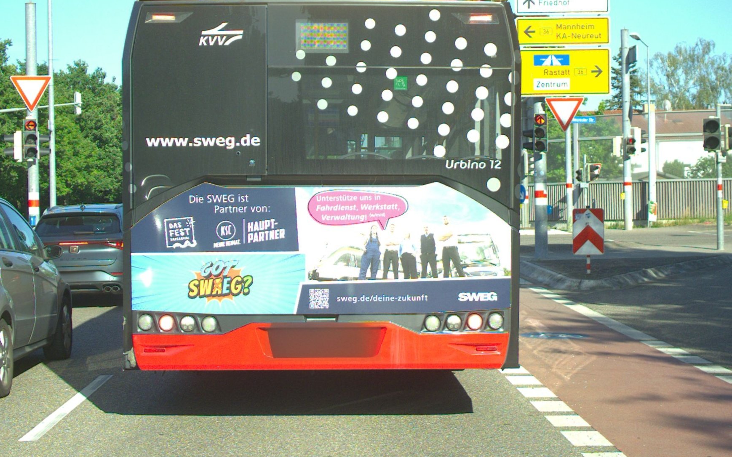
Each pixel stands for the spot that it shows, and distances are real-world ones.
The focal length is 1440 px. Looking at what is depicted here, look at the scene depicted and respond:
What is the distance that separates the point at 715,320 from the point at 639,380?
20.2ft

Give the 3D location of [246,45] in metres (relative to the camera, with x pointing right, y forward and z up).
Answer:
(-0.75, 9.03, 1.14)

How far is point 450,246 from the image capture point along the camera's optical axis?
360 inches

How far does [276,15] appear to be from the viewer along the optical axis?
350 inches

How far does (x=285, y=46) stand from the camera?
29.5 feet

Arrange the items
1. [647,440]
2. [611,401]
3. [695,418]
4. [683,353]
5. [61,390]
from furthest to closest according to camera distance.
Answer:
[683,353] > [61,390] > [611,401] > [695,418] > [647,440]

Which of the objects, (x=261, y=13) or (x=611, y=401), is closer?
(x=261, y=13)

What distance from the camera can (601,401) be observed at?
423 inches

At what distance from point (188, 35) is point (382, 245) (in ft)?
5.86

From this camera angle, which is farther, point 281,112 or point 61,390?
point 61,390

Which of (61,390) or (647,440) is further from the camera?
(61,390)

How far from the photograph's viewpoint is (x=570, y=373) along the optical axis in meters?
12.3

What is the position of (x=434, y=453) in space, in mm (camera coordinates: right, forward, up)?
(404, 8576, -1324)

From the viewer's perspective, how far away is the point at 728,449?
8.73 metres

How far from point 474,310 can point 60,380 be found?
4.38 meters

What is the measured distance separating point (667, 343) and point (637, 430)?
575cm

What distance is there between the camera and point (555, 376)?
39.9ft

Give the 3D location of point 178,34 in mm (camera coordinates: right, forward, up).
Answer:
(-1170, 9004, 1203)

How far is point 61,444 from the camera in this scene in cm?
883

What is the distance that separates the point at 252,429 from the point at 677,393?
144 inches

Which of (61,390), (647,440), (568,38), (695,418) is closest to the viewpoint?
(647,440)

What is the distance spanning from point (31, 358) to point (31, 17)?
1903 centimetres

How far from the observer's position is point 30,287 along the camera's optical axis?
11.5m
